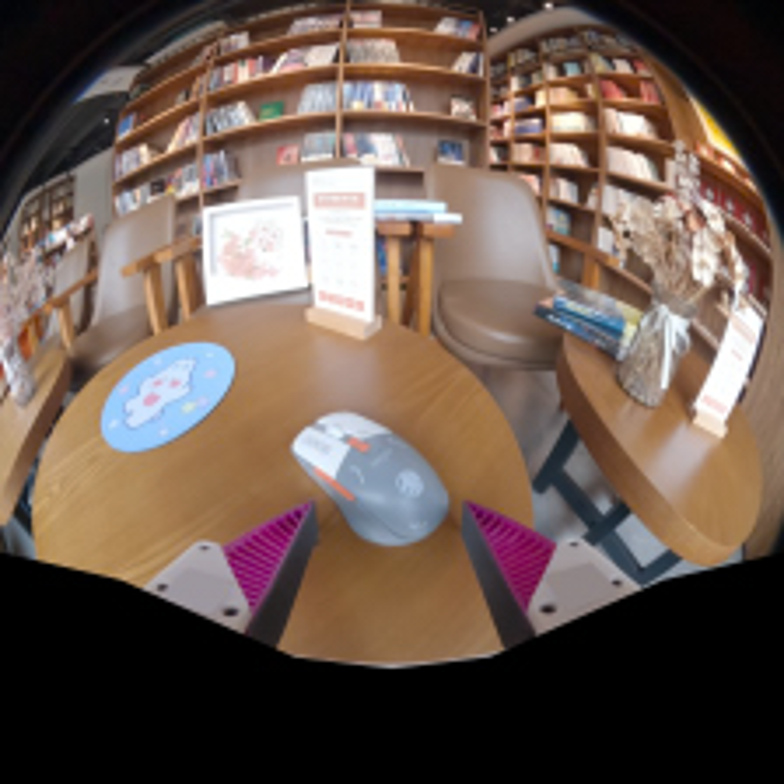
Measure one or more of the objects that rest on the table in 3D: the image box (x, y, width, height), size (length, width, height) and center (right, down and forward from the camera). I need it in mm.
1. gray computer mouse: [290, 413, 158, 133]; [116, 59, 39]; [-18, 58, 207] mm

